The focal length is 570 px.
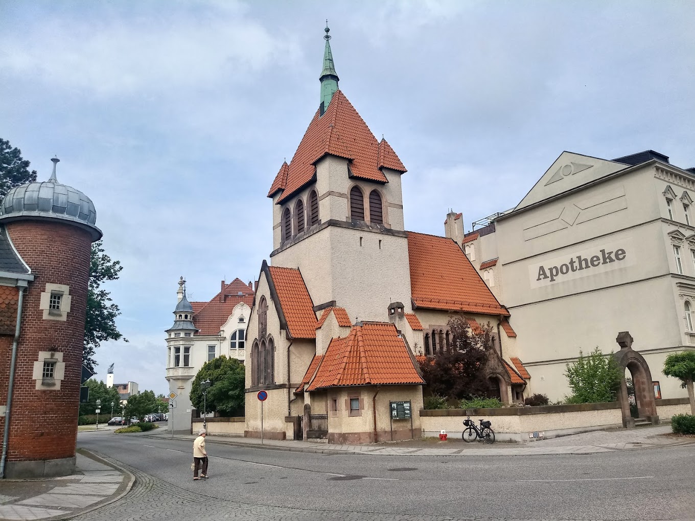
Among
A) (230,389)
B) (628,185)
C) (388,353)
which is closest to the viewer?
(388,353)

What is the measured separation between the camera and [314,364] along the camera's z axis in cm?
2912

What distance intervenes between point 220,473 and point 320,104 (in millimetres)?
27876

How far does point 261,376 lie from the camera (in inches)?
1264

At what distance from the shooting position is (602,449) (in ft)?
61.8

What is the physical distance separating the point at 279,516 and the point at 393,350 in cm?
1800

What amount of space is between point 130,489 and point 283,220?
906 inches

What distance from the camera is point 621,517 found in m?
8.16

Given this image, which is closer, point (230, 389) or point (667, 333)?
point (667, 333)

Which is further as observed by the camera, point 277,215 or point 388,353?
point 277,215

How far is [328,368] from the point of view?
2716cm

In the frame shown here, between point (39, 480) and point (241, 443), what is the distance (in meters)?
12.9

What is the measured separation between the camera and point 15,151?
1331 inches

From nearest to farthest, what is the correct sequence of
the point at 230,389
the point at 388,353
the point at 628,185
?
the point at 388,353 → the point at 628,185 → the point at 230,389

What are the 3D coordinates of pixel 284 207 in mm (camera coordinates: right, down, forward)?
(-4035, -3381, 36344)

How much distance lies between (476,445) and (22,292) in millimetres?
16979

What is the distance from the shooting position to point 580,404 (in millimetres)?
24172

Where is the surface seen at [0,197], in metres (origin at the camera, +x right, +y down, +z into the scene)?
(-19.29, -3.48, 31.62)

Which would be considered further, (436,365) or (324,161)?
(324,161)

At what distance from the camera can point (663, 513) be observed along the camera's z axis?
8.36m

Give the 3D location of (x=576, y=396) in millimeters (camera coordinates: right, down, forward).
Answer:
(11037, 6573, 27438)

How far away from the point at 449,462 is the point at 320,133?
2328 centimetres

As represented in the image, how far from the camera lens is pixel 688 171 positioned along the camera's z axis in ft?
111
